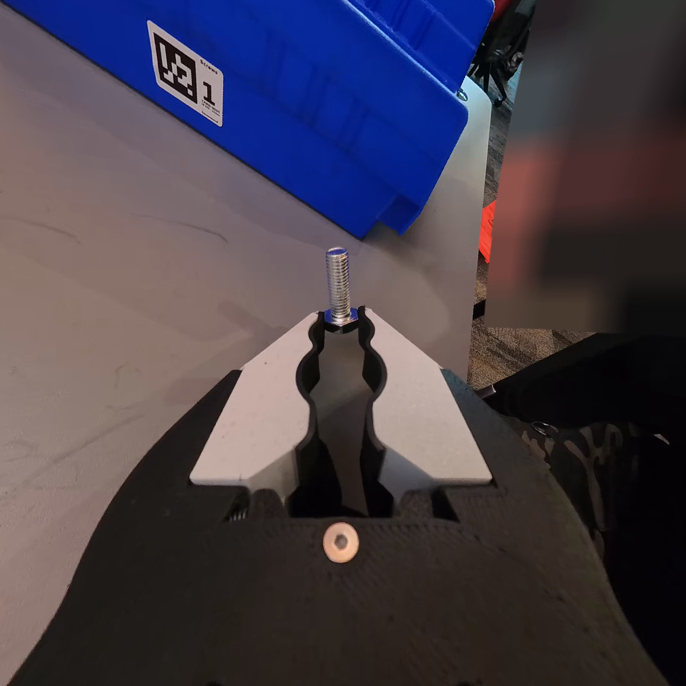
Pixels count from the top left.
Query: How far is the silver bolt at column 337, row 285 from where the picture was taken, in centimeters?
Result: 12.5 centimeters
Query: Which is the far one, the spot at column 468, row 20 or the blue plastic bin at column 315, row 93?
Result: the spot at column 468, row 20
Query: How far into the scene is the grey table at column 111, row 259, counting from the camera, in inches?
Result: 5.5 inches
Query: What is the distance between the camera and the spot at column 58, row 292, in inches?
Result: 5.0 inches
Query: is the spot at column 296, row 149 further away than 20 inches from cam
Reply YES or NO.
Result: NO
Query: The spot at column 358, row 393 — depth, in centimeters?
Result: 17.4 centimeters
